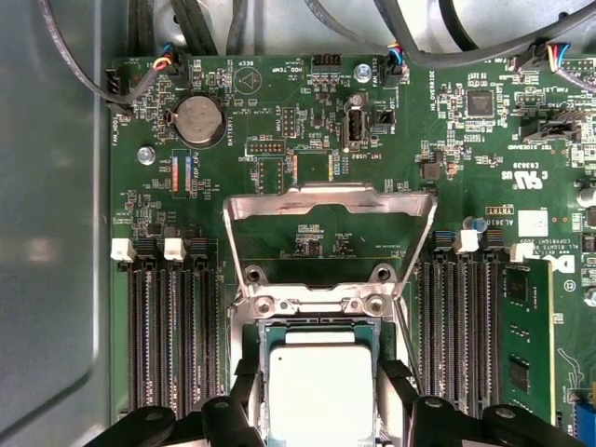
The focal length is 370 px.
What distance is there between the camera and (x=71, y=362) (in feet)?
0.444

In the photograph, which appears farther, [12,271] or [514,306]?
[514,306]

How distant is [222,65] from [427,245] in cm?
12.0

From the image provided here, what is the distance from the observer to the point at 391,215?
0.160 meters

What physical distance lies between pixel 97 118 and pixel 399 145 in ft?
0.426

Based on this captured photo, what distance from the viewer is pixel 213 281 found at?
6.18 inches

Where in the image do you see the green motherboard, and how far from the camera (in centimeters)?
[307, 112], 16.1 centimeters

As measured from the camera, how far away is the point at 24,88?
0.114m

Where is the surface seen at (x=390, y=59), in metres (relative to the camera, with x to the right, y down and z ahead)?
(0.036, -0.067, 0.144)

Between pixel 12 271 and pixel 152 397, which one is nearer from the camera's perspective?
pixel 12 271

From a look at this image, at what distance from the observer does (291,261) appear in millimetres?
159

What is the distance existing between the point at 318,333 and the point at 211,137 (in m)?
0.093

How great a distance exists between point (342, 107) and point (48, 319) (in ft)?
0.455

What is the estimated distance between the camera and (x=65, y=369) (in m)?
0.132

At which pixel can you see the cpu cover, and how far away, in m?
(270, 202), 0.156 m

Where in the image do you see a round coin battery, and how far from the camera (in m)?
(197, 119), 0.155 m

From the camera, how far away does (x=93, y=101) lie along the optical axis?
0.500ft

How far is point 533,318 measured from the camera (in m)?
0.134

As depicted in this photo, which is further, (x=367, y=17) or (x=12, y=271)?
(x=367, y=17)

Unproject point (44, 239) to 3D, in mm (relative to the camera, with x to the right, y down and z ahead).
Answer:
(-85, 4, 122)
